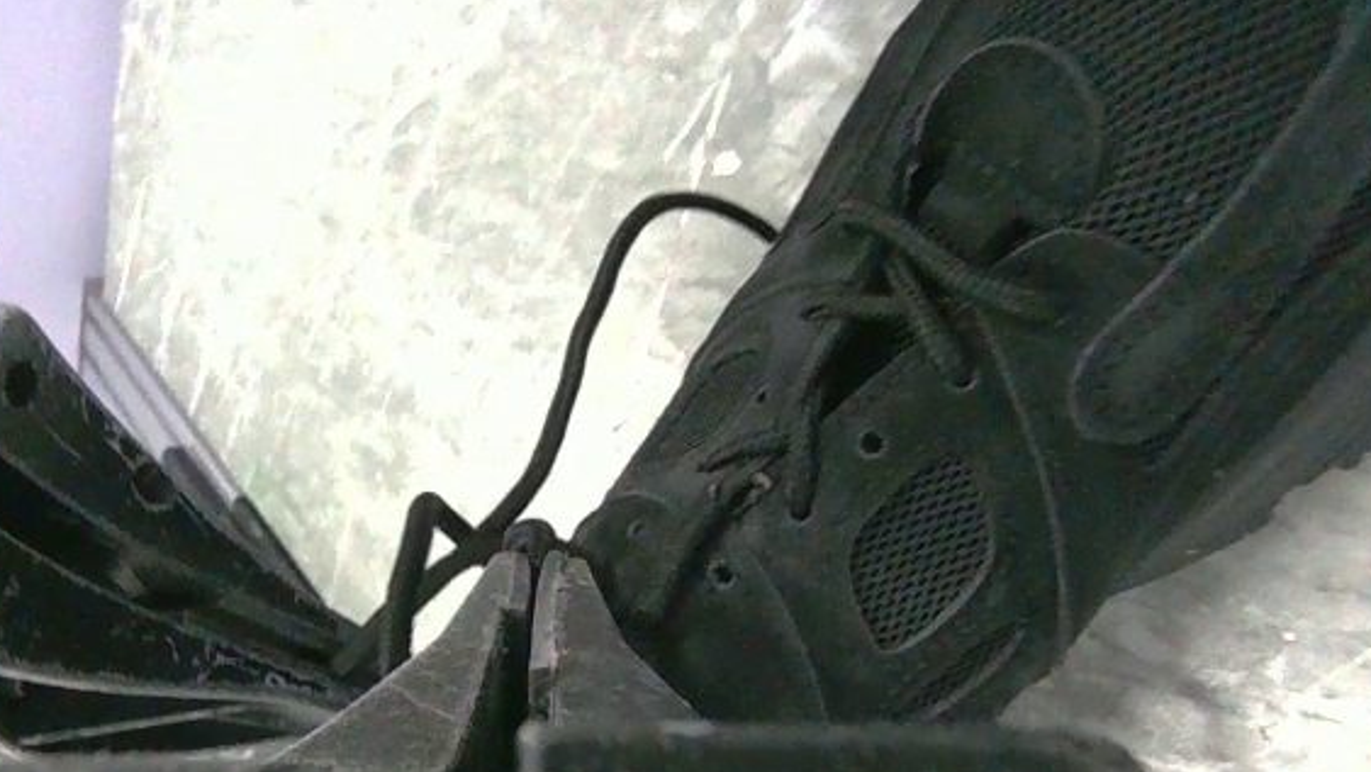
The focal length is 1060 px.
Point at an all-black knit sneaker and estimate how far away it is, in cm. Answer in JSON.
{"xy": [1165, 235], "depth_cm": 13.8}
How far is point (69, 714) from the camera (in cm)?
19.2
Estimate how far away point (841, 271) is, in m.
0.165
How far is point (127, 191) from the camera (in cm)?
65.6
